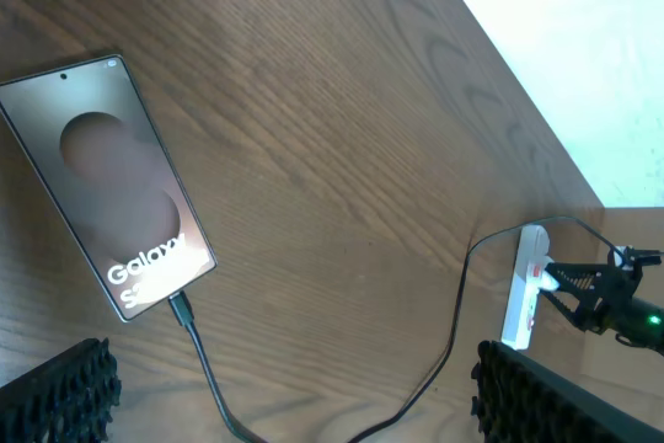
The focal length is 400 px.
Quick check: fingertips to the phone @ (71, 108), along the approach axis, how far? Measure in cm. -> 17.5 centimetres
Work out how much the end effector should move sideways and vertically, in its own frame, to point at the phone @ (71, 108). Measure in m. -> left 0.140 metres / up 0.028 metres
